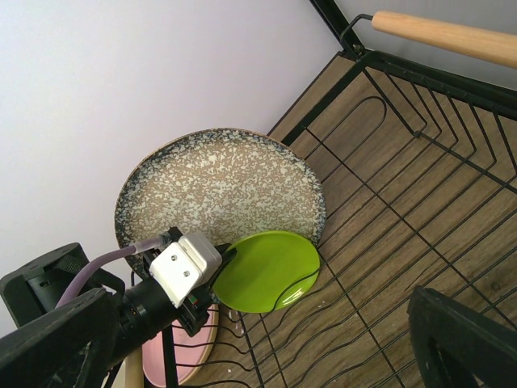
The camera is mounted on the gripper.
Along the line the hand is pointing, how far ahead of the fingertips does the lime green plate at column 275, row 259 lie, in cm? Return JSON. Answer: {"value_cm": 29.3}
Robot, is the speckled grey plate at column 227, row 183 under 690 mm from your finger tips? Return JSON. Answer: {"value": true}
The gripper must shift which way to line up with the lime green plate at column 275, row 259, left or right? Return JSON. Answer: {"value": "right"}
